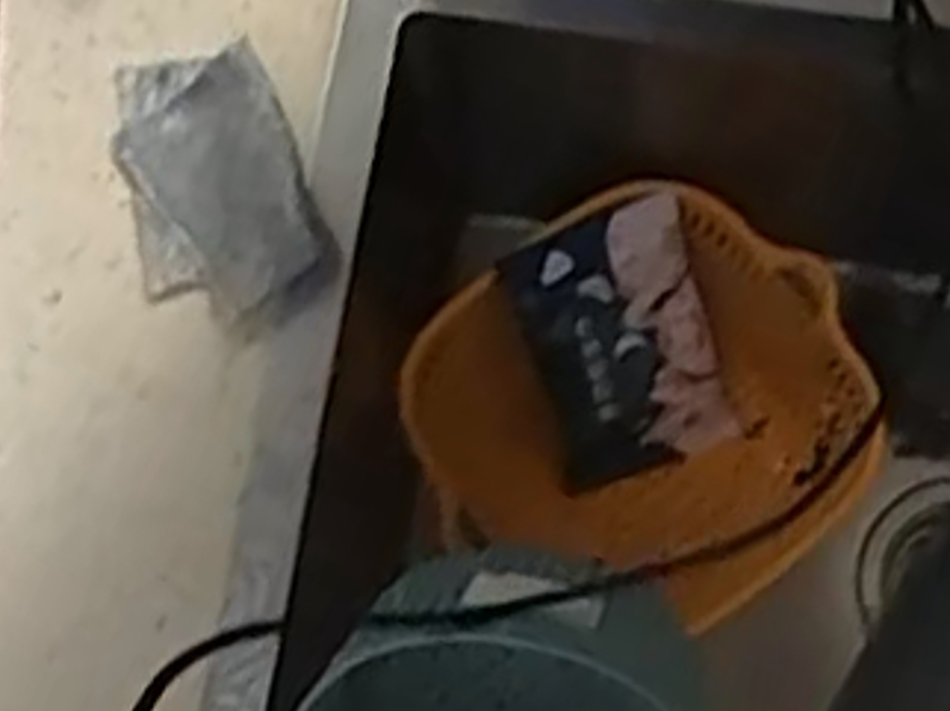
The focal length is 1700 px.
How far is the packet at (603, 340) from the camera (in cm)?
83.7
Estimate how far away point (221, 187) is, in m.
0.669
